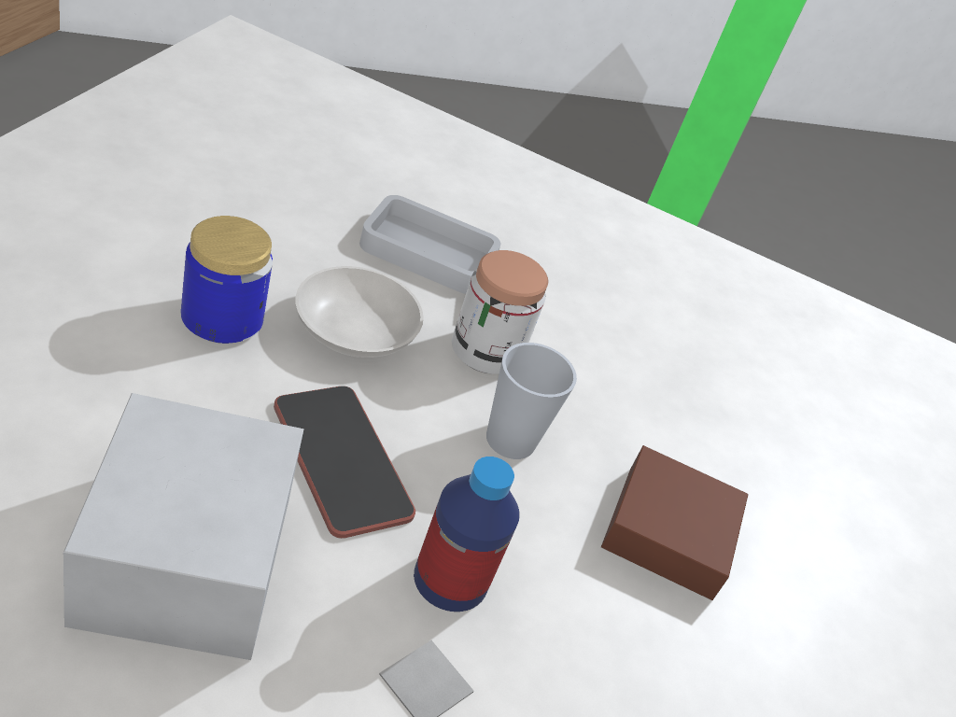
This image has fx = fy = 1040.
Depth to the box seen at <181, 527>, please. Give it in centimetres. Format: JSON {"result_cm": 68.9}
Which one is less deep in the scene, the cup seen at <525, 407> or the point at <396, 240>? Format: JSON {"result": "cup seen at <525, 407>"}
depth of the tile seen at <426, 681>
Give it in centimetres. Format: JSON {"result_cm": 74.9}
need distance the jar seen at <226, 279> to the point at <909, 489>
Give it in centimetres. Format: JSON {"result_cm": 70.0}
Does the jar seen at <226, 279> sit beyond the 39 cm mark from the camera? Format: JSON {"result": true}
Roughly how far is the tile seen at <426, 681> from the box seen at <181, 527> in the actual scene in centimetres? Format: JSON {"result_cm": 20.9}
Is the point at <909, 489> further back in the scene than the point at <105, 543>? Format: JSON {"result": true}
